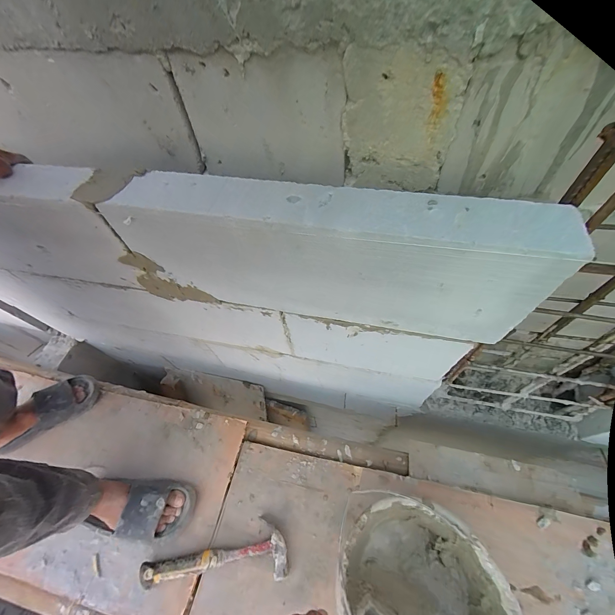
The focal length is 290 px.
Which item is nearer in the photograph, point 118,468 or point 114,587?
point 114,587

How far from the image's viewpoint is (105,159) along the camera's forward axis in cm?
55.6

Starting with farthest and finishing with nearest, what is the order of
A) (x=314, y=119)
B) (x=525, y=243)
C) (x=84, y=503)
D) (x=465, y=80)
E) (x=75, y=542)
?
(x=75, y=542) > (x=84, y=503) > (x=314, y=119) > (x=465, y=80) > (x=525, y=243)

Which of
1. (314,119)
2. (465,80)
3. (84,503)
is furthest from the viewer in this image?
(84,503)

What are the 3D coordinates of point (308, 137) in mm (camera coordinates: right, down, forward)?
(1, -268, 461)

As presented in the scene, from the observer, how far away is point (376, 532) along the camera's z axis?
0.538 metres

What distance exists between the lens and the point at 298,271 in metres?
0.407

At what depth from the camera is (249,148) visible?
49.3 centimetres

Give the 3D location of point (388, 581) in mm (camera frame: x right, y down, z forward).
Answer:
(108, 369, 394)

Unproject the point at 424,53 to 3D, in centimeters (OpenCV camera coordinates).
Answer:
(13.0, -28.2, 32.5)

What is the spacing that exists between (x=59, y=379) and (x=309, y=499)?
0.811 m

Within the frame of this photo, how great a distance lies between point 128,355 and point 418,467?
1006 millimetres

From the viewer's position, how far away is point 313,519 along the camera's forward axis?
1.992 feet

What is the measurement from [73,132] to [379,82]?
1.775 feet

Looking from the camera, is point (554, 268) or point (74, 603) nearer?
point (554, 268)

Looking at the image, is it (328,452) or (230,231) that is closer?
(230,231)

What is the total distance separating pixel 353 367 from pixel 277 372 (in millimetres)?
254

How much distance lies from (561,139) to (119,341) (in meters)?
1.128

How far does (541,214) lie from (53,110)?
2.495 feet

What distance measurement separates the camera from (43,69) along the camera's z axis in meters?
0.466

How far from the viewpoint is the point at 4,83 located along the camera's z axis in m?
0.501

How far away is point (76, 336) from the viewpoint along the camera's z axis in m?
1.009

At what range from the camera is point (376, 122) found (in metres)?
0.403
